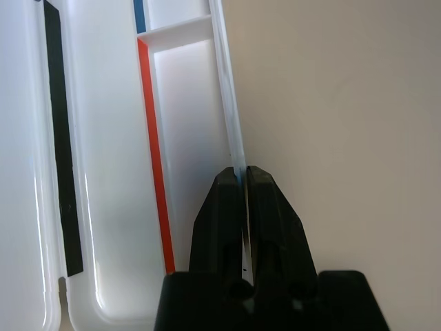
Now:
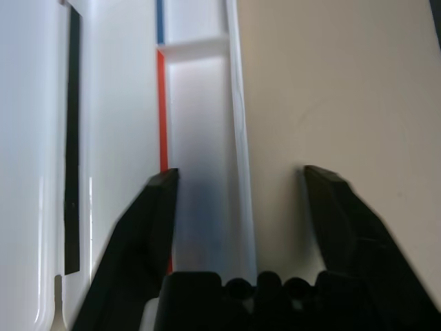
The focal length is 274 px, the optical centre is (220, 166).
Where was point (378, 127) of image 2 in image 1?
[408, 95]
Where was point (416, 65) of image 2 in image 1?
out of view
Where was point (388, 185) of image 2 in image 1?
[423, 154]
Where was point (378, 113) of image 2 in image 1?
[407, 81]
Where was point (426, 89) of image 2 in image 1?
out of view
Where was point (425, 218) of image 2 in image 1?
out of view
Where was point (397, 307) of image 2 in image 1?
on the gripper
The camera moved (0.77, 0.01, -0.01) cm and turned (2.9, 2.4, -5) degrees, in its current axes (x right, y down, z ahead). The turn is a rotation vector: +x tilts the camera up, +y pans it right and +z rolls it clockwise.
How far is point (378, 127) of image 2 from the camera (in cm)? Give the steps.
Match in image 1: (408, 95)
Lens distortion: small
With the camera's turn undone = (408, 95) rotated by (-2.9, -2.4, 5) degrees = (394, 127)
Disparity in x = 394 - 378 = 16 px
Pixels from centre = 394 - 220 = 174 px
Depth = (focal length * move right - pixels from centre * move ahead) / disparity = (274 * 0.77 - 174 * (-0.01)) / 16 = (210.98 - (-1.74)) / 16 = 212.72 / 16 = 13.3 cm
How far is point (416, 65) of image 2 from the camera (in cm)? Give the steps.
Match in image 1: out of view, so can't triangulate
Depth by eye ≈ 13.0 cm
